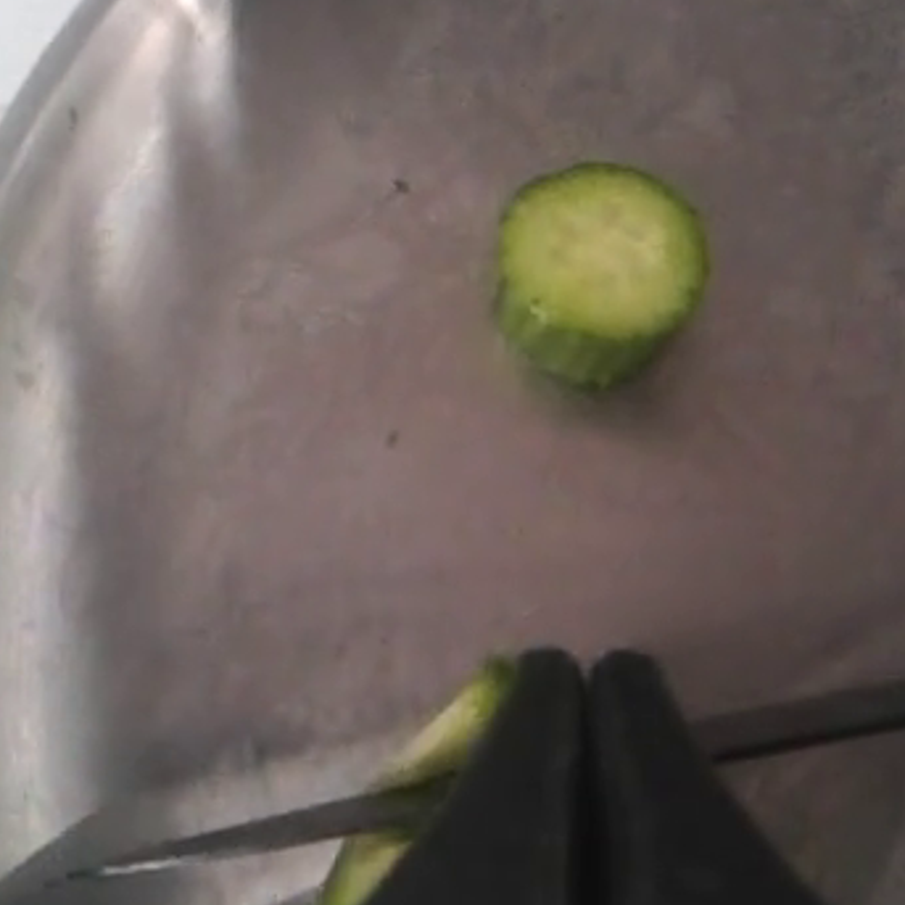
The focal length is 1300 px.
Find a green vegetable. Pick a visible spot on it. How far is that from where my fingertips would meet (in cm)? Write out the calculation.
Where the fingertips would meet: at (588, 752), depth ≈ 12.0 cm
Green vegetable: at (605, 246), depth ≈ 14.7 cm
Forward = object depth - fingertip depth = 14.7 - 12.0 = 2.7 cm
Right of the fingertips ≈ 0.2 cm
Down from the fingertips ≈ -5.0 cm
Straight-line distance = √(forward² + right² + down²) = √(2.7² + 0.2² + (-5.0)²) = 5.7 cm
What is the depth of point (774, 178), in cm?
16.9
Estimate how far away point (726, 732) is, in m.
0.146
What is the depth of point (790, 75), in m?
0.173
